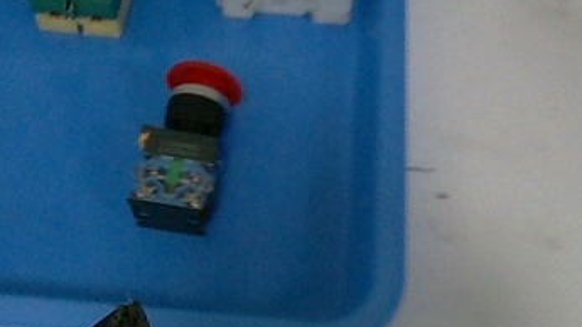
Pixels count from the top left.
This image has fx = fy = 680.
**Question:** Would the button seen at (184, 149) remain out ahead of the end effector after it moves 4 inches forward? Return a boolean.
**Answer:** True

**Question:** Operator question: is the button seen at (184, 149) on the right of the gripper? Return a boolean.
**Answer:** False

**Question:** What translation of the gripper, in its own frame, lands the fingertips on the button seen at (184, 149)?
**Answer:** 3.2 inches left; 2.8 inches down; 7.4 inches forward

